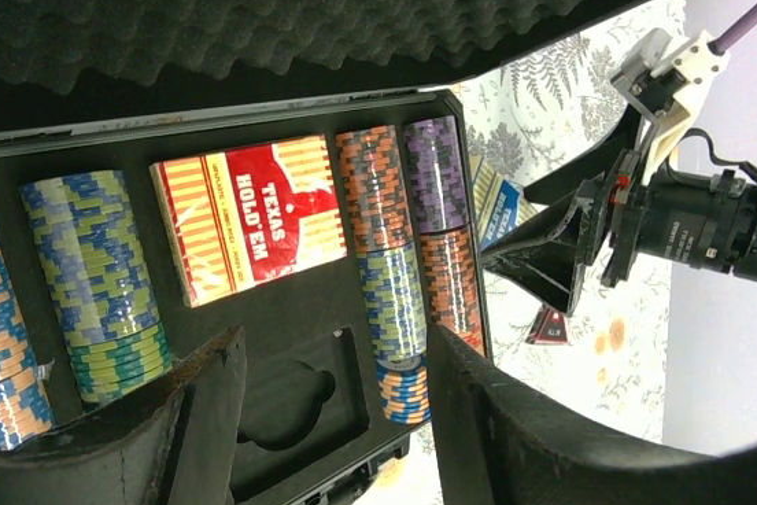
Prompt: Would the gripper still be short of the red deck near x=254, y=213 after advancing 300 millimeters in the direction it points? Answer in JSON.
Response: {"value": false}

Prompt: left or right for the red deck near x=254, y=213
Answer in JSON.
Response: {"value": "left"}

